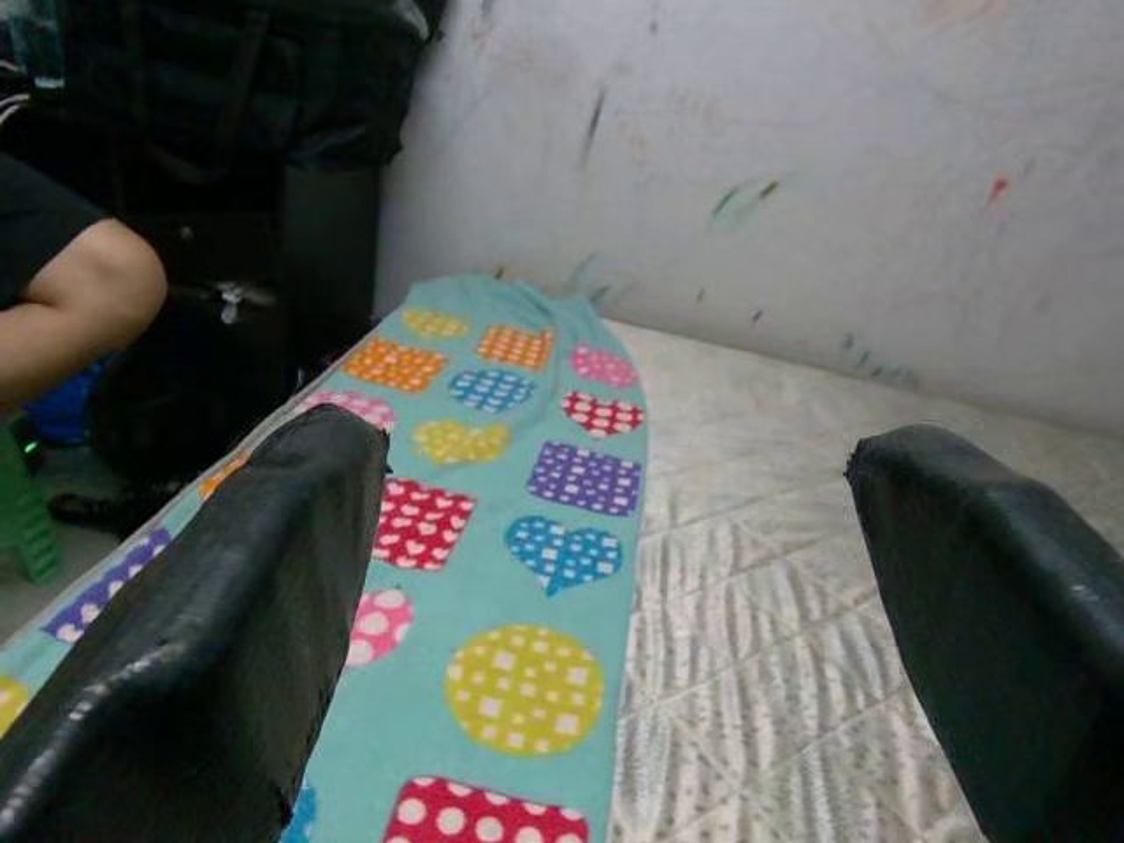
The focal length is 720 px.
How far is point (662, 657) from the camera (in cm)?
63.4
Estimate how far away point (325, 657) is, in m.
0.081
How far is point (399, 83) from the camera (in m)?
1.111
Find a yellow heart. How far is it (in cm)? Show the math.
Position in the image: (450, 443)
Edge pixels: (417, 442), (508, 442)
Apparent span = 508 - 417 = 91 px
True span: about 11.3 cm
Distance = focal length * true span / apparent span = 720 * 11.3 / 91 = 89.4 cm
